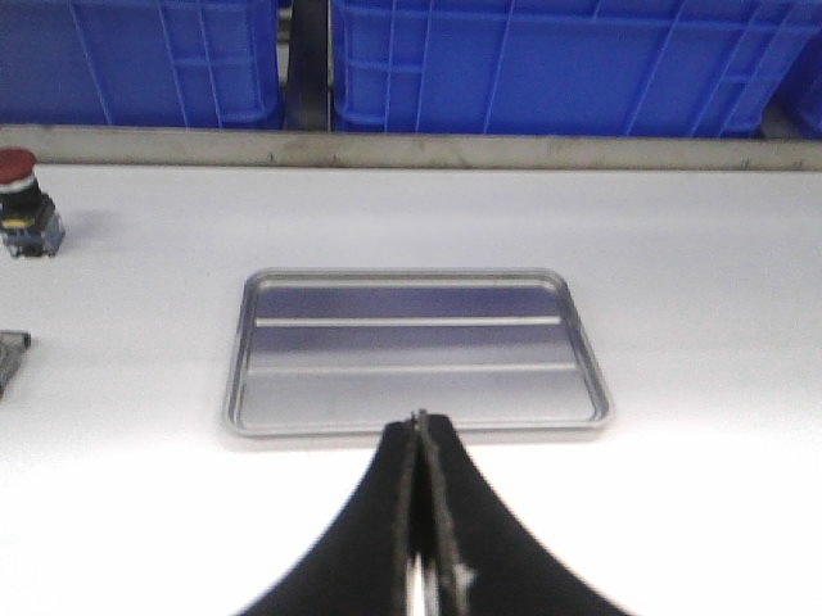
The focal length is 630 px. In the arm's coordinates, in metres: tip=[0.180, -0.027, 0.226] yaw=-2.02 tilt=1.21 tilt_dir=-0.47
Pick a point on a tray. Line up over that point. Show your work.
Tray: pixel (411, 348)
Going straight down, the gripper lands: below the image
Error right in the image ~ 0.007 m
Error up in the image ~ 0.228 m
Image right, in the arm's axes = (cos(yaw), sin(yaw)) = (cos(-2.02), sin(-2.02)) = (-0.434, -0.901)
Image up, in the arm's axes = (-sin(yaw), cos(yaw)) = (0.901, -0.434)
Move = error right * image right + error up * image up = 0.007 * (-0.434, -0.901) + 0.228 * (0.901, -0.434) = (0.202, -0.105) m
Goal = tip + move = (0.180, -0.027) + (0.202, -0.105) = (0.382, -0.132) m
Distance to move = sqrt(0.202**2 + (-0.105)**2) = 0.228 m
Lined up to begin with (within 0.02 m)? 0.228 >= 0.02, so no
